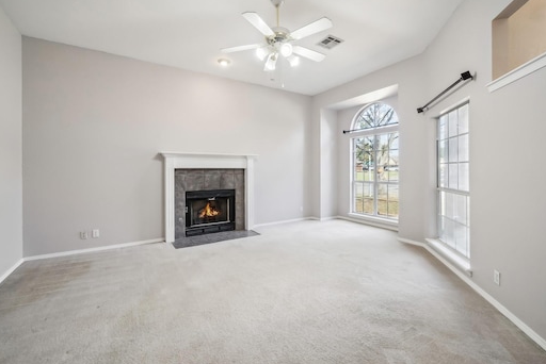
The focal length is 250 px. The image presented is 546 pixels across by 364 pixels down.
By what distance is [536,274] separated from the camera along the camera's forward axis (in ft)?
5.80

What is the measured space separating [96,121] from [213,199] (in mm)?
2308

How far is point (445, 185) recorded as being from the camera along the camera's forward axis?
139 inches

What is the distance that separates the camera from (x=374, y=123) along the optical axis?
557 centimetres

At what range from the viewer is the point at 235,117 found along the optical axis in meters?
5.03

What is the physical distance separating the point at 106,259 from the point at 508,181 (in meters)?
4.62

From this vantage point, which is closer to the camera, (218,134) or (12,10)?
(12,10)

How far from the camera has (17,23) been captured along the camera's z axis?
119 inches

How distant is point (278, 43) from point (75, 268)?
12.0 feet

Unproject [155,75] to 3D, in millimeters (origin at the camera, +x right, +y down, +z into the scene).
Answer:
(-2004, -1839, 4164)

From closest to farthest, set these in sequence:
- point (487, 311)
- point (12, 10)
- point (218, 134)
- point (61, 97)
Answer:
point (487, 311) < point (12, 10) < point (61, 97) < point (218, 134)

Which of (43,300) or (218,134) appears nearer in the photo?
(43,300)

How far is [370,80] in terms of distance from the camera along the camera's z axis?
186 inches

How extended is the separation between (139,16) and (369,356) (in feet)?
13.2

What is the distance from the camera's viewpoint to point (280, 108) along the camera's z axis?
5.67 meters

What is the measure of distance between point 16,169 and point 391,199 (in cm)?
619

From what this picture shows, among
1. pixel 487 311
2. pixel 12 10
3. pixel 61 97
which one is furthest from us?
pixel 61 97

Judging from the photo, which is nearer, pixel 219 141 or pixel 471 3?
pixel 471 3

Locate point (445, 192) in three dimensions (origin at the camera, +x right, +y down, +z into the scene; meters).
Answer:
(2.48, 0.13, 3.52)

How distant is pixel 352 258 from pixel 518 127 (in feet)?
7.61

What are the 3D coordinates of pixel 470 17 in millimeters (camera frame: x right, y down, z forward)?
(2054, -1716, 2446)

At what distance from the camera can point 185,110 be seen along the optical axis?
14.7 feet

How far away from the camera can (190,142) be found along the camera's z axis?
15.0 ft
